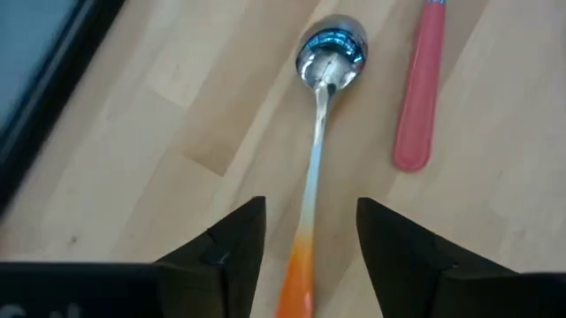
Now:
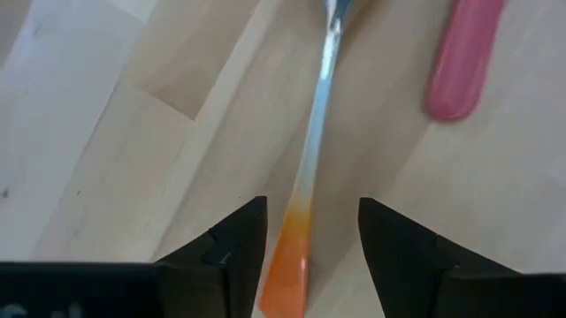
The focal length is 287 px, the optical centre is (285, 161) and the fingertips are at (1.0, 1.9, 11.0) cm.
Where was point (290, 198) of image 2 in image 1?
[298, 235]
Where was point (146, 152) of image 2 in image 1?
[185, 203]
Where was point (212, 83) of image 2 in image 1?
[237, 148]
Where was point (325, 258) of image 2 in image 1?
[327, 280]
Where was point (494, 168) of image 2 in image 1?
[451, 206]
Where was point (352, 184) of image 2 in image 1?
[343, 222]
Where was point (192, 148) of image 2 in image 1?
[221, 198]
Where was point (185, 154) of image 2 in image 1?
[215, 203]
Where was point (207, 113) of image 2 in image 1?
[233, 171]
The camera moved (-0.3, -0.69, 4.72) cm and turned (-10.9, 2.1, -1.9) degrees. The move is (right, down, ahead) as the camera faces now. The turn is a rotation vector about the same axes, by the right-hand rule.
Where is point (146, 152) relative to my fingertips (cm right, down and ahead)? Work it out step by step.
Match in image 1: (185, 203)
Lens distortion: small
Without the rotation = (185, 203) rotated by (10.9, -2.1, 1.9) degrees = (173, 145)
Disparity in x = 173 - 146 = 27 px
Pixels from centre = 173 - 285 = -112 px
Depth = (focal length · move right - pixels from centre · move ahead) / disparity = (287 · (-0.3) - (-112) · 4.72) / 27 = (-86.1 - (-528.64)) / 27 = 442.54 / 27 = 16.4 cm
Right of the camera = (x - centre x) · depth / focal length = (146 - 285) · 16.4 / 287 = -7.9 cm
Down from the camera = (y - centre y) · depth / focal length = (152 - 161) · 16.4 / 287 = -0.5 cm
Offset = (right, down, depth) - fingertips = (-7.9, -0.5, 16.4) - (1.0, 1.9, 11.0) = (-8.9, -2.4, 5.4) cm
Between the fingers? no
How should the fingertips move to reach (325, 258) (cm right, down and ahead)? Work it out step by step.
Match in image 1: (327, 280)
Lens distortion: small
Without the rotation = (327, 280) rotated by (10.9, -2.1, 1.9) degrees = (311, 221)
Disparity in y = 221 - 258 = -37 px
Pixels from centre = 221 - 161 = 60 px
Depth = (focal length · move down - pixels from centre · move ahead) / disparity = (287 · (-0.69) - 60 · 4.72) / (-37) = (-198.03 - 283.2) / (-37) = -481.23 / (-37) = 13.0 cm
Right of the camera = (x - centre x) · depth / focal length = (325 - 285) · 13.0 / 287 = 1.8 cm
Down from the camera = (y - centre y) · depth / focal length = (258 - 161) · 13.0 / 287 = 4.4 cm
Offset = (right, down, depth) - fingertips = (1.8, 4.4, 13.0) - (1.0, 1.9, 11.0) = (0.8, 2.5, 2.0) cm
Between the fingers? no
